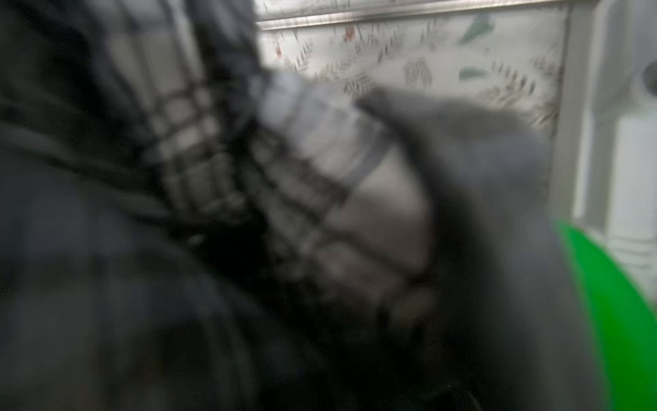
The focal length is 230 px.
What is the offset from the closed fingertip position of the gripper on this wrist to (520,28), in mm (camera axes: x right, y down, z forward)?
(165, -182, 92)

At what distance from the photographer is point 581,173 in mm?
142

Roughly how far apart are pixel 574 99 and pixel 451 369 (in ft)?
0.669

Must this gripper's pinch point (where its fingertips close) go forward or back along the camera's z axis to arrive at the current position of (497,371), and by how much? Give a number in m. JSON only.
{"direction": "back", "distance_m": 0.040}

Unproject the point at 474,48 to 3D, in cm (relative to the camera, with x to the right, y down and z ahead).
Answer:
(13.5, -12.3, 19.8)

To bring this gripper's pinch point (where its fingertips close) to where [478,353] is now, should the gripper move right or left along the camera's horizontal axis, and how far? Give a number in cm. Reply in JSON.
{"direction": "right", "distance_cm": 4.0}

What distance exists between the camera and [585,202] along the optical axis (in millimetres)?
136

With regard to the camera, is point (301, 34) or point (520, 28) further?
point (301, 34)

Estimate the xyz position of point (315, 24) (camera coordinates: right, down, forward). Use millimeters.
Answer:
(-3, -183, 255)

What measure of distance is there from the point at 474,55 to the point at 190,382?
0.881 feet

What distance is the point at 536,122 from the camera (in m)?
0.174

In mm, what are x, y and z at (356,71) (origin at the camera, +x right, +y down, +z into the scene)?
(38, -122, 231)

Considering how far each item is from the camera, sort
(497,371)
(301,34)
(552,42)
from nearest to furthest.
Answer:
(497,371)
(552,42)
(301,34)

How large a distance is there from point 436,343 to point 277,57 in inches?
11.32

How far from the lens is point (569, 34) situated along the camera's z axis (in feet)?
0.573

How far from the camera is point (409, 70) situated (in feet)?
0.701

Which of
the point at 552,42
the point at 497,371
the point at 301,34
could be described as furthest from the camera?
the point at 301,34

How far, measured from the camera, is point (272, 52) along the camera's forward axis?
268 mm

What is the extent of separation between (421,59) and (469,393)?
23.0 centimetres

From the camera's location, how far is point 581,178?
0.141 m

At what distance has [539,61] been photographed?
0.180m

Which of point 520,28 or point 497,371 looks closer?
point 497,371

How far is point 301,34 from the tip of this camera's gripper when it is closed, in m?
0.278

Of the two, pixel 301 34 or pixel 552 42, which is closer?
pixel 552 42

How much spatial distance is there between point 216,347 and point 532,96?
25.3 centimetres

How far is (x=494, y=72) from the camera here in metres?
0.190

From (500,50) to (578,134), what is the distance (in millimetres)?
86
